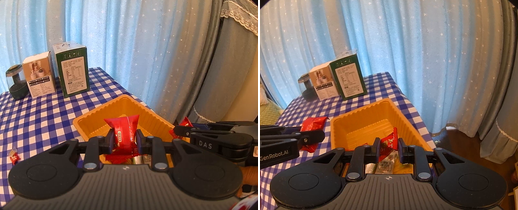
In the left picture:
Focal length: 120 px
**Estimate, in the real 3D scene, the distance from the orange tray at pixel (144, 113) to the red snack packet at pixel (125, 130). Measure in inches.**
roughly 9.8 inches

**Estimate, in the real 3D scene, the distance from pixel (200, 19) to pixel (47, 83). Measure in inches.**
roughly 46.8 inches

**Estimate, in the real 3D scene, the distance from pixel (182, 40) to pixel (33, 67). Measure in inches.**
roughly 42.9 inches

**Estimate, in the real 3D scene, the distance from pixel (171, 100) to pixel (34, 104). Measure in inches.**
roughly 48.2 inches

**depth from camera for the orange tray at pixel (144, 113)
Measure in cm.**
Maybe 38.0 centimetres.

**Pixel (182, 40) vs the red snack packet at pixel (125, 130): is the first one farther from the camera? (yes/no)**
yes

